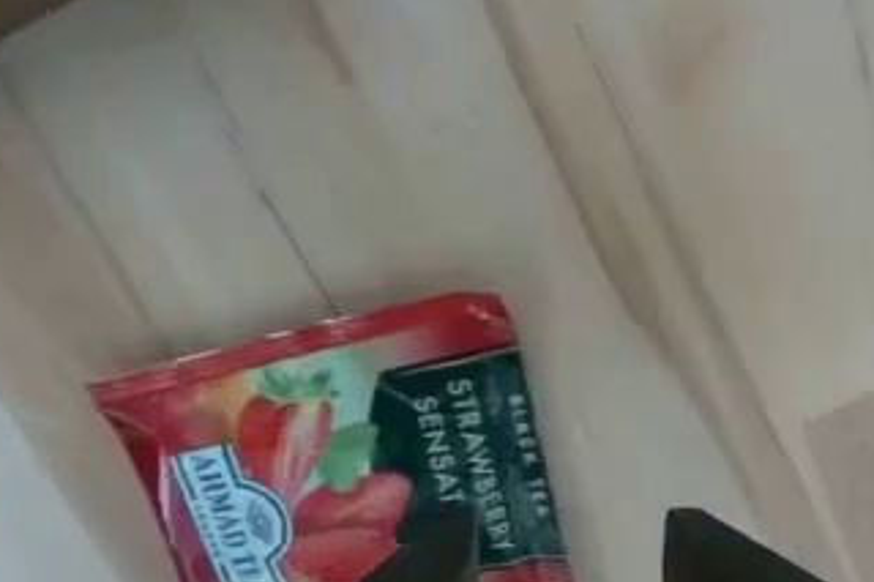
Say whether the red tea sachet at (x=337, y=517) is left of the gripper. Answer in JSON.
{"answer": true}
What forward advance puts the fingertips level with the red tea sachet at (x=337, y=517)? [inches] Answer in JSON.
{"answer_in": 1.9}
